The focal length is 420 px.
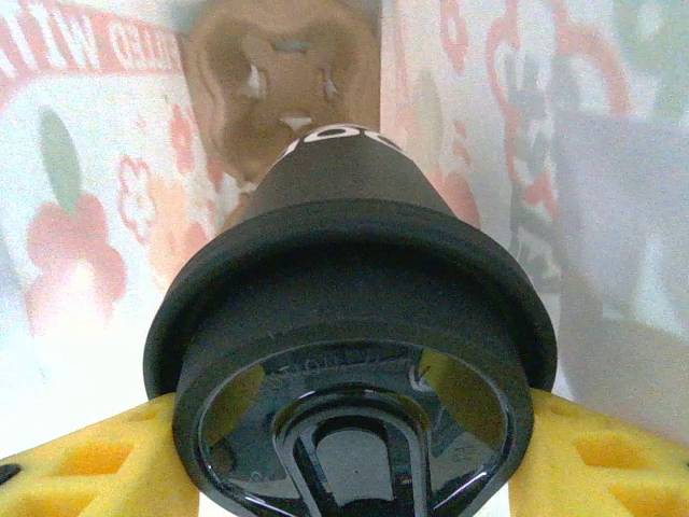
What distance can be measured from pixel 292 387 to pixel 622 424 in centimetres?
5.9

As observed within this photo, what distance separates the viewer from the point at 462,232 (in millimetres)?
73

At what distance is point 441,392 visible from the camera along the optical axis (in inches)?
2.93

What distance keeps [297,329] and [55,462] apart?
0.047m

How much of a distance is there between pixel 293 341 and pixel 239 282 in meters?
0.018

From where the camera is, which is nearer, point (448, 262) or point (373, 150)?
point (448, 262)

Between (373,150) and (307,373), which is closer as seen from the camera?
(307,373)

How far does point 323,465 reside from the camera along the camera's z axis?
0.081 m

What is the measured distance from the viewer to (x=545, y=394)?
8.8 centimetres

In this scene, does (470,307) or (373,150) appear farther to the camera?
(373,150)

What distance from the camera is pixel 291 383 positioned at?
2.88 inches

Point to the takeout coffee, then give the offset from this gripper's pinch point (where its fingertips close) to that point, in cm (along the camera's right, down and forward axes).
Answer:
(347, 259), offset (-0.1, -3.5, -2.2)

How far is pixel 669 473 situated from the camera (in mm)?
61

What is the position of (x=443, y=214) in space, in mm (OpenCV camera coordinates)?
(17, -8, 74)

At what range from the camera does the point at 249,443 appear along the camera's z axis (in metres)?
0.080

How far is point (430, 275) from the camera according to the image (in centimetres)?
7.2

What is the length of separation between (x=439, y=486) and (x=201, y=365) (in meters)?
0.057

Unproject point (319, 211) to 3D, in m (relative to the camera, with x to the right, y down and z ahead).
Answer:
(-0.004, -0.008, 0.070)
